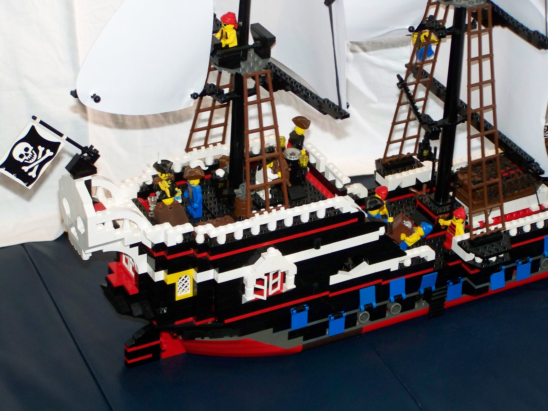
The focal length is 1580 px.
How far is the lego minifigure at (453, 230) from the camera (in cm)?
149.4
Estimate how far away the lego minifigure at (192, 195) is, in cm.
137.4
